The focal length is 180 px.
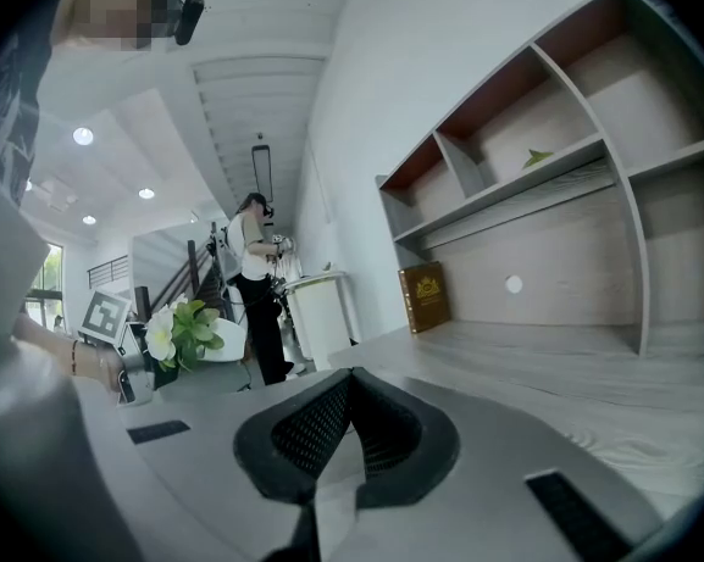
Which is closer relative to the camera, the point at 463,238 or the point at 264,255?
the point at 463,238

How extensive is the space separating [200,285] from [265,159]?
10.159 feet

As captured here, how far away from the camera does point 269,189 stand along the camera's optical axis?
7.648 feet

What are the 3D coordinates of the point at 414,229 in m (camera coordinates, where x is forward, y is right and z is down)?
(0.541, 0.192, -0.158)

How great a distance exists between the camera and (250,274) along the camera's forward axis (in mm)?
1227

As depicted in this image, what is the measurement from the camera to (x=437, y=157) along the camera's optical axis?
1.610 ft

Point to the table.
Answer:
[545,345]

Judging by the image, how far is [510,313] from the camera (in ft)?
1.383

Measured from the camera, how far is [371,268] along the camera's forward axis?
3.797 ft

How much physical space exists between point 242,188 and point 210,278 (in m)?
2.264

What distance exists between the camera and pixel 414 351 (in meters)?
0.467

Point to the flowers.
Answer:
[179, 330]

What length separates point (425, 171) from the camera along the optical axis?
56.7 centimetres

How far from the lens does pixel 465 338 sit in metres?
0.444

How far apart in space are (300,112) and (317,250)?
5.454 ft

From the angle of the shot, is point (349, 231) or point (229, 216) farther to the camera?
point (229, 216)

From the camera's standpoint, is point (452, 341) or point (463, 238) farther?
point (463, 238)

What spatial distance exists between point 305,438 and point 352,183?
4.240 feet

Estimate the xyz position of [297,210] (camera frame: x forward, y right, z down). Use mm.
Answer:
(3284, -1040, -1342)
